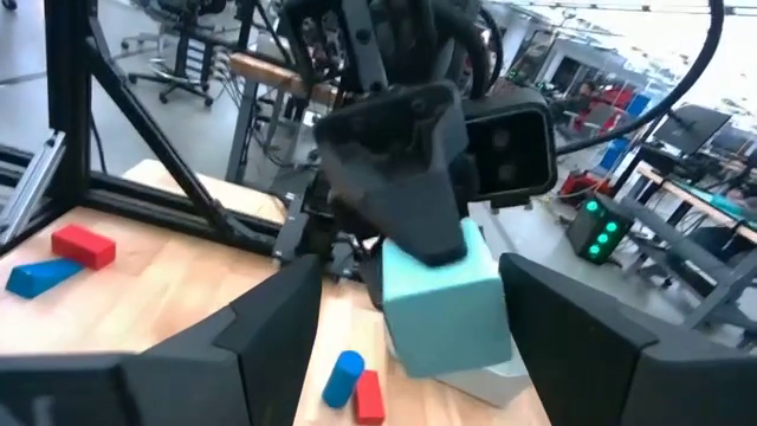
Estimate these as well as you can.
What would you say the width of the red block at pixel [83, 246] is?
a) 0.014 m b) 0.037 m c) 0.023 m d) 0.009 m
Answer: b
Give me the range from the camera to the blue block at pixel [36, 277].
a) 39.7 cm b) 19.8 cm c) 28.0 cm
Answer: a
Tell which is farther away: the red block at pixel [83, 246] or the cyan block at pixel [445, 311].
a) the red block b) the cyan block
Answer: a
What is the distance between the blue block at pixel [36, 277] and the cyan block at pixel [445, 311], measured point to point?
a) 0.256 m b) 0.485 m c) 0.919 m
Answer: b
